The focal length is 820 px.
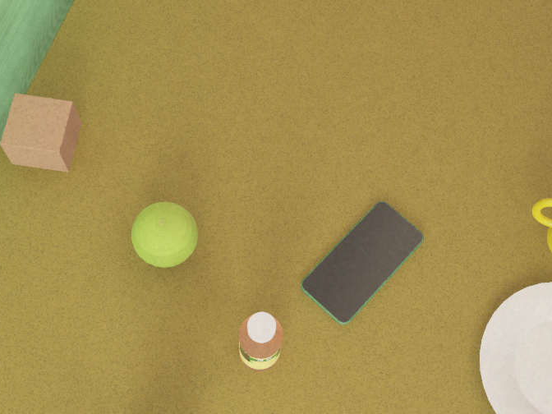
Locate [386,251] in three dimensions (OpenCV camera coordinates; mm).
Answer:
(138, 56, 1021)

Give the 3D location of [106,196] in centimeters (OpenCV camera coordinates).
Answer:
(-21.3, -1.3, 104.3)

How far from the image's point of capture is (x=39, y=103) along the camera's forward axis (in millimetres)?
1020

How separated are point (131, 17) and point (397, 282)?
1.686 ft

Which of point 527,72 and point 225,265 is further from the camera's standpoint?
point 527,72

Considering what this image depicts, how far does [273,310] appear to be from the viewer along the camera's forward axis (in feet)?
3.270

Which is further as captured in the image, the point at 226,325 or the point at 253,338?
the point at 226,325

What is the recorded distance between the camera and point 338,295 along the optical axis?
998 millimetres

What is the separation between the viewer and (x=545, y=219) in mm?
1022

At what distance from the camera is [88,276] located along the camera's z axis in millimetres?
1004

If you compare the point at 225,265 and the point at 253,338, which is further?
the point at 225,265

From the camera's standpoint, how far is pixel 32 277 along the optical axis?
1.001m

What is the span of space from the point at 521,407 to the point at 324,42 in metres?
0.544

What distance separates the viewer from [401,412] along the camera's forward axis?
957 millimetres

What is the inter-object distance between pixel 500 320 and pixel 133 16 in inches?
24.99

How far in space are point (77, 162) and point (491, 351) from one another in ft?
1.857

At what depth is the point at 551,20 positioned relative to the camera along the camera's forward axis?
116.6 cm
